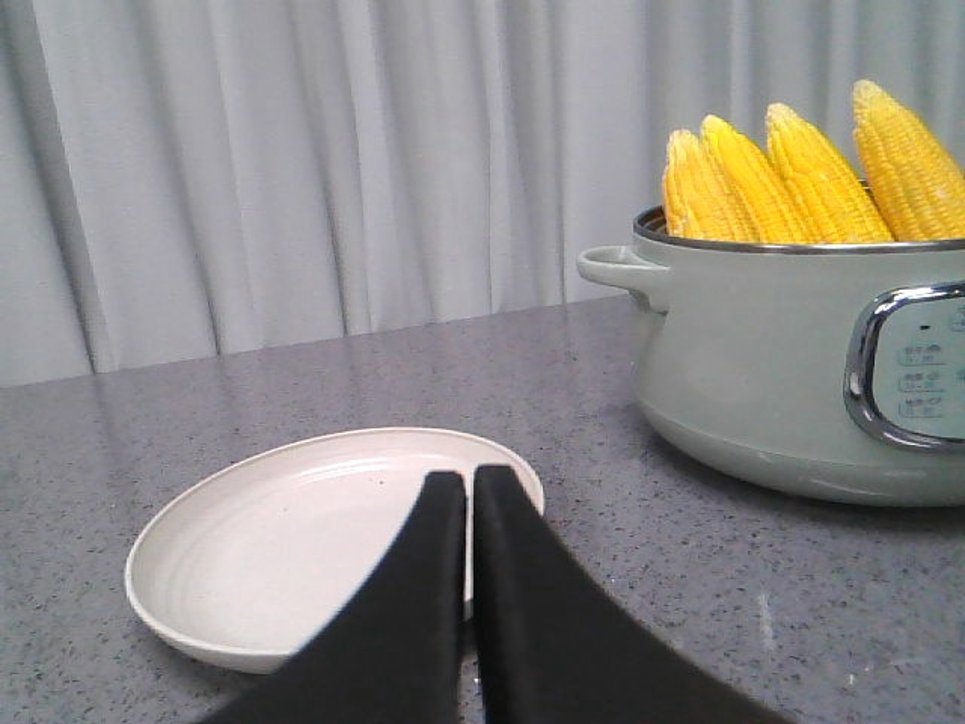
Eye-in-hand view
Which one is closer to the fingertips here, the corn at x=819, y=177 or the white plate at x=249, y=561? white plate
